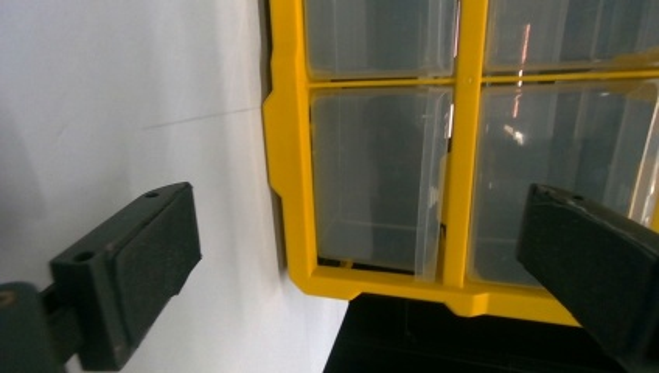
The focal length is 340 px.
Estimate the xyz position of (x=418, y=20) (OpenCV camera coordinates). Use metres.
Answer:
(0.046, -0.085, 0.170)

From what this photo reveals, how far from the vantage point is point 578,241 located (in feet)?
0.244

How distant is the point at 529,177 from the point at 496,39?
2.92 inches

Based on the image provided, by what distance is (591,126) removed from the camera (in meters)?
0.166

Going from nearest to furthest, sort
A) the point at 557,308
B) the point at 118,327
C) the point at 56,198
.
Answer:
1. the point at 118,327
2. the point at 56,198
3. the point at 557,308

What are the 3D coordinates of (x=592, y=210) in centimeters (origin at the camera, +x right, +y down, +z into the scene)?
(5.9, 0.5, 7.4)

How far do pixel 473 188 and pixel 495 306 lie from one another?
0.236 ft

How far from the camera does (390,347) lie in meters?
1.140

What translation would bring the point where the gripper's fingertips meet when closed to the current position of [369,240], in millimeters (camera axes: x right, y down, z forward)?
(17, 25, 104)

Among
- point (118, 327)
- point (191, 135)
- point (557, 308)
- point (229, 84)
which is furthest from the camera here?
point (557, 308)

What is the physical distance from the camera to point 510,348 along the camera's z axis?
1.121m

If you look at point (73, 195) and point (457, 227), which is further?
point (457, 227)

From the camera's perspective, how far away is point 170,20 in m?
0.126

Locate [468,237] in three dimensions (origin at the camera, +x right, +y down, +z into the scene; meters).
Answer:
(0.082, 0.029, 0.197)

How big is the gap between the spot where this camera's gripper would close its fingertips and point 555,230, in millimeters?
56

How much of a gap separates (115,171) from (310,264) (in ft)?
0.453

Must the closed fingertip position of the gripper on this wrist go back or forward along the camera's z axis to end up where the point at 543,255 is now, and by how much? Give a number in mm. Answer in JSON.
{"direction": "back", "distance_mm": 28}

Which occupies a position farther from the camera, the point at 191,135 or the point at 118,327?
the point at 191,135

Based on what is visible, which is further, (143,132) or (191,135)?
(191,135)

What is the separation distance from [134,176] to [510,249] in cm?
19.2

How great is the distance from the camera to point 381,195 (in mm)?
205

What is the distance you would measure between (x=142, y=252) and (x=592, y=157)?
20.1 centimetres

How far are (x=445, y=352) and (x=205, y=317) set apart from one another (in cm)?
117.1

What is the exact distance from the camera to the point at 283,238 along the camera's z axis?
0.235 meters

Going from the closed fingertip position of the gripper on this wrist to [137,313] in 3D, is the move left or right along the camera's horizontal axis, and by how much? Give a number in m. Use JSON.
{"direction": "left", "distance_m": 0.046}

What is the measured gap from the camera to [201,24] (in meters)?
0.143

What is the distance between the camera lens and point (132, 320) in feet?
0.209
